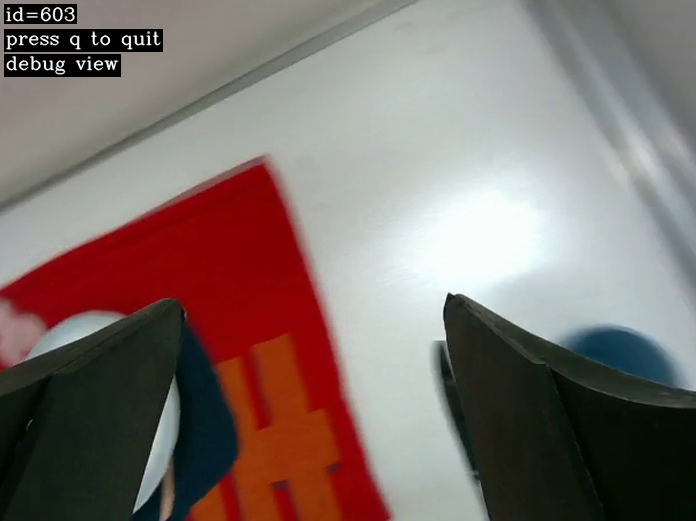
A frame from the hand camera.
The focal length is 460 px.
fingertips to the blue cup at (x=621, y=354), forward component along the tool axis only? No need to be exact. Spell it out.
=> Five centimetres
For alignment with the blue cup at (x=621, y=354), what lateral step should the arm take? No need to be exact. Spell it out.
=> Nineteen centimetres to the right
